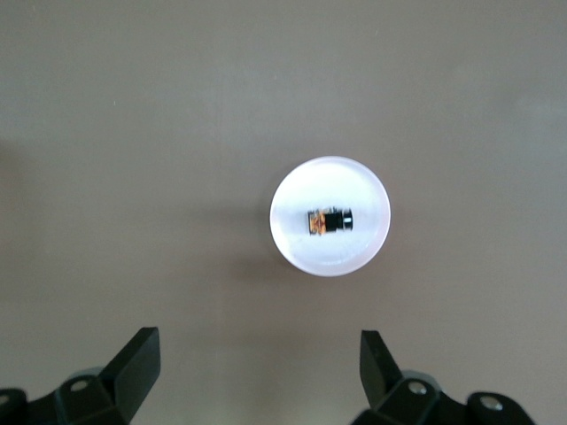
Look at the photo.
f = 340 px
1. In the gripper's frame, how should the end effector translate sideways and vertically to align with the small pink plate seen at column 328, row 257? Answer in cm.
It's 8.3cm right and 5.5cm down in the gripper's frame.
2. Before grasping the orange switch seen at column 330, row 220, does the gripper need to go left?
No
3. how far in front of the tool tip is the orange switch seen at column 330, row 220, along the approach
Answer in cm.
About 35.3cm.
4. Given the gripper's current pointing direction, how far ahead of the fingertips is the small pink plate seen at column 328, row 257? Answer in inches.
Close to 15.1in.
